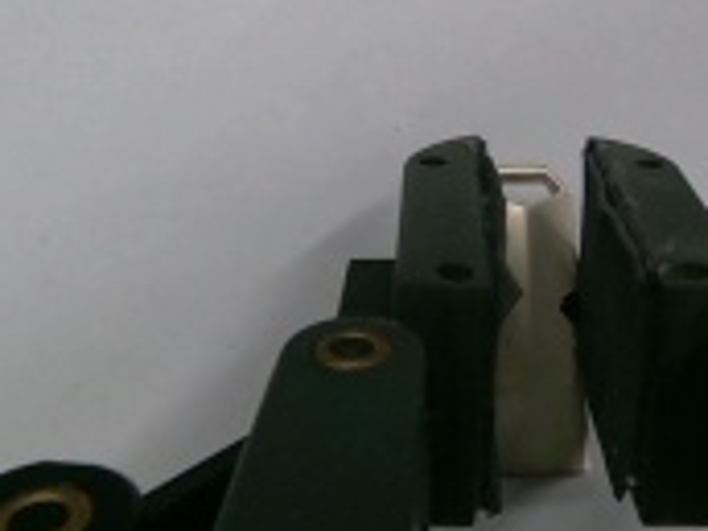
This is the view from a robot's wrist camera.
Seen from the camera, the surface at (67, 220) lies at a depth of twelve centimetres.
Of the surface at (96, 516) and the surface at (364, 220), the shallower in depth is the surface at (96, 516).
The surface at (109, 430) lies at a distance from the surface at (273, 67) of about five centimetres.
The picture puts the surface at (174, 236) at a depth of twelve centimetres.
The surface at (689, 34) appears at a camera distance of thirteen centimetres.
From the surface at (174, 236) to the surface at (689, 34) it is eight centimetres.
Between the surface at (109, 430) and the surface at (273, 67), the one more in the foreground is the surface at (109, 430).
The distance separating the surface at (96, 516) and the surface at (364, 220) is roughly six centimetres.
